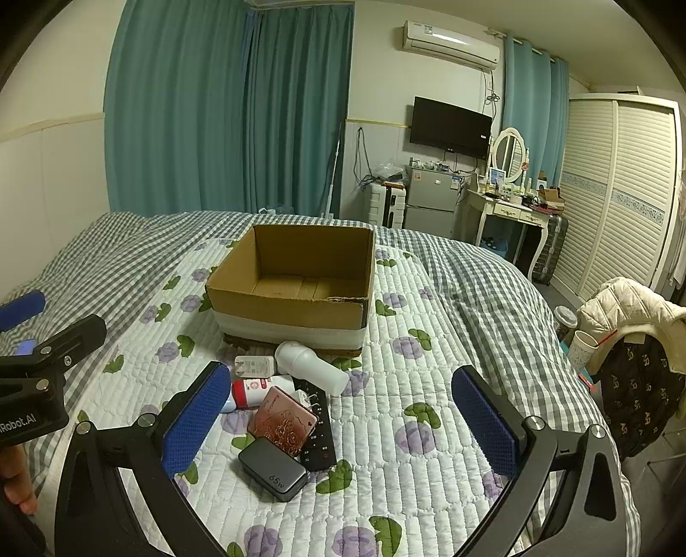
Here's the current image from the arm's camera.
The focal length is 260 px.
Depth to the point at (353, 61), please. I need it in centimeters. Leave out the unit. 170.5
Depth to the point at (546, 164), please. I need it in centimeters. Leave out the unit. 185.7
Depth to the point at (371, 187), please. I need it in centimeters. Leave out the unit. 190.2
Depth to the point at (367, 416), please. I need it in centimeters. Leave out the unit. 29.3
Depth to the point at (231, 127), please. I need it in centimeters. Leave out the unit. 182.0
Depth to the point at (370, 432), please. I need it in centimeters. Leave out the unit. 27.4
